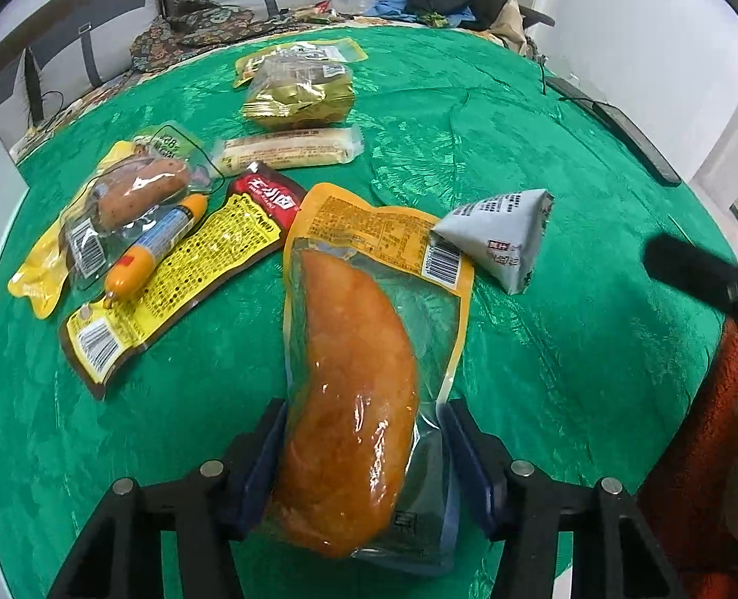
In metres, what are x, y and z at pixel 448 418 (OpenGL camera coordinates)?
(0.028, -0.041, -0.105)

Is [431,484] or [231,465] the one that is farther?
[431,484]

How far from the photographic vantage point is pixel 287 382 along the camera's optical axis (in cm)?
11.9

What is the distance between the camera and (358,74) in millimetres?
285

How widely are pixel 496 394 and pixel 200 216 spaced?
17.2 cm

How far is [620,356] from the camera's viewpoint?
13.4cm

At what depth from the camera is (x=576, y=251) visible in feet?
0.555

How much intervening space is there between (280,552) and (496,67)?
562 millimetres

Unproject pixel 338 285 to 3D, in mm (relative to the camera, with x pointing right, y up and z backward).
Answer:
(-11, 5, -119)

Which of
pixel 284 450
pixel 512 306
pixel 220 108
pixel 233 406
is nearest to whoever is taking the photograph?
pixel 284 450

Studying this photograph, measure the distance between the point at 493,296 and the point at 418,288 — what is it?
1.51 inches

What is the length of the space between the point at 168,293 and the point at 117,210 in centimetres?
6.8

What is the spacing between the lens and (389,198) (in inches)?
7.00

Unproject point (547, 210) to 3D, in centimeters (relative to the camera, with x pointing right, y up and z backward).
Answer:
(8.7, 4.5, -13.6)

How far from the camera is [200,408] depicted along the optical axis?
0.114 meters

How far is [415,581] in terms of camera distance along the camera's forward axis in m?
0.084

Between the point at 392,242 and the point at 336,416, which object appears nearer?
the point at 336,416

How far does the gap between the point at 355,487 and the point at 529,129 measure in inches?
12.41

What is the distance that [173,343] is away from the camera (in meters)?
0.128

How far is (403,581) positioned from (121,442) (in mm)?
132

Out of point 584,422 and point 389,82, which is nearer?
point 584,422

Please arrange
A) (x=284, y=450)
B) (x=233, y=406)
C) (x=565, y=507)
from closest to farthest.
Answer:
(x=565, y=507) < (x=284, y=450) < (x=233, y=406)

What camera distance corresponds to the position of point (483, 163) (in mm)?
204
